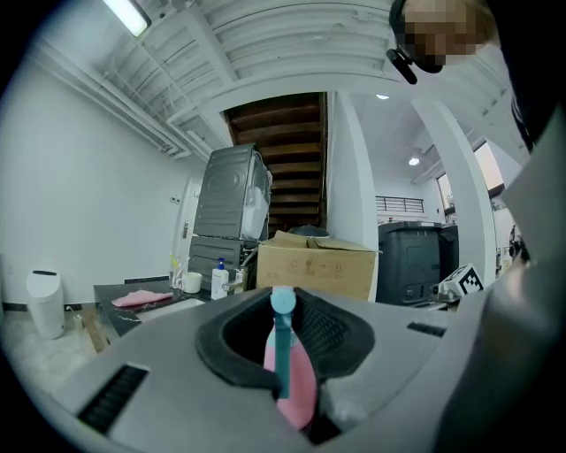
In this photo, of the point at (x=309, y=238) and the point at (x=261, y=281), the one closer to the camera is the point at (x=261, y=281).
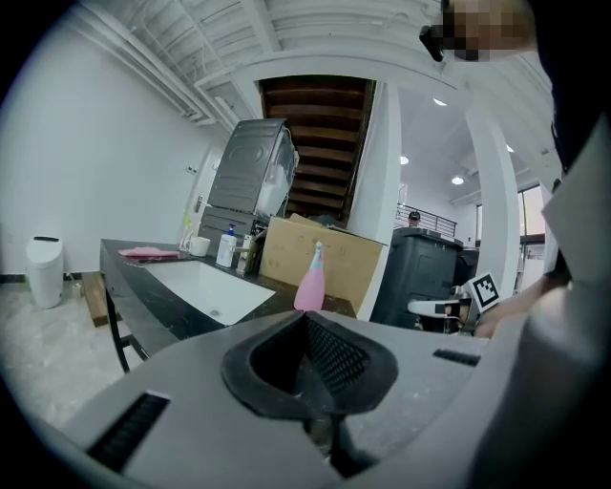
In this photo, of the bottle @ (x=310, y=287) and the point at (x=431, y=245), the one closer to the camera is the bottle @ (x=310, y=287).
